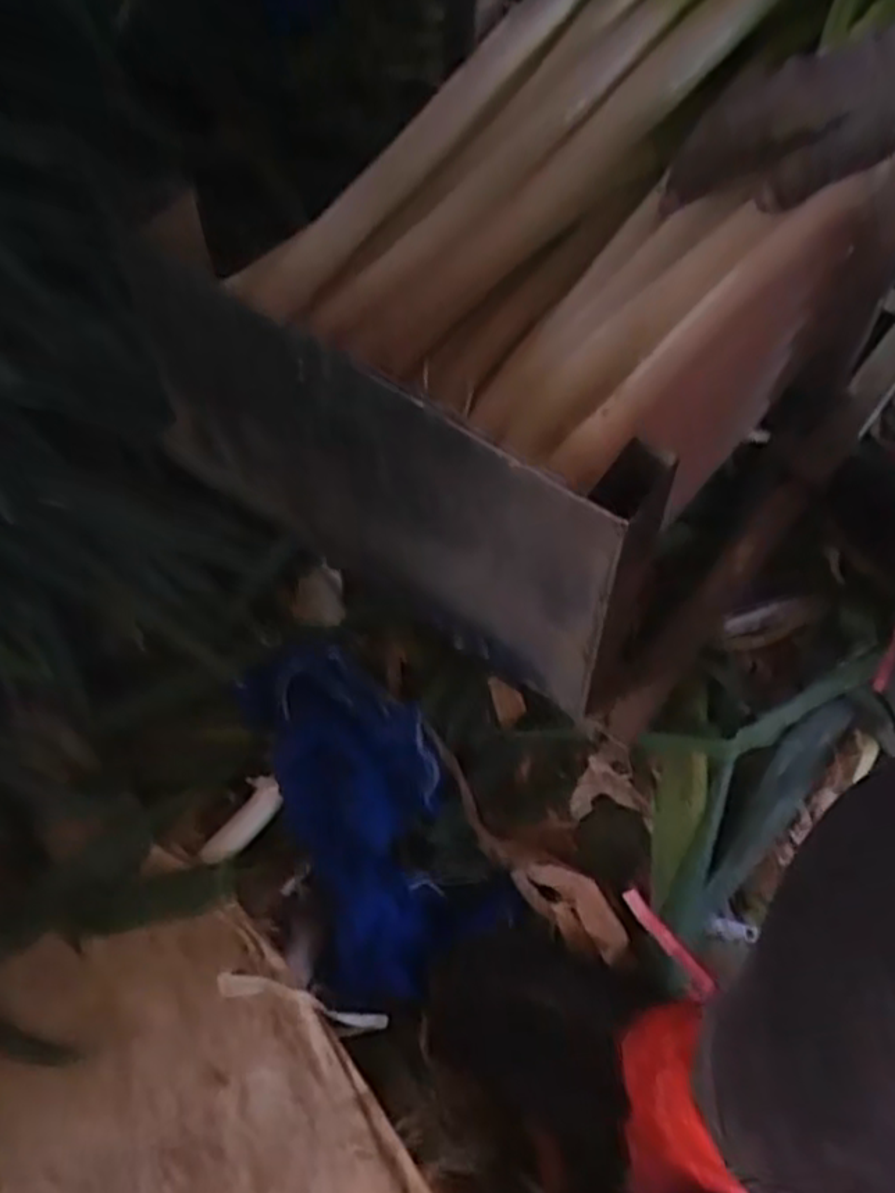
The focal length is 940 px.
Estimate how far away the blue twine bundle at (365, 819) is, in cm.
63.3
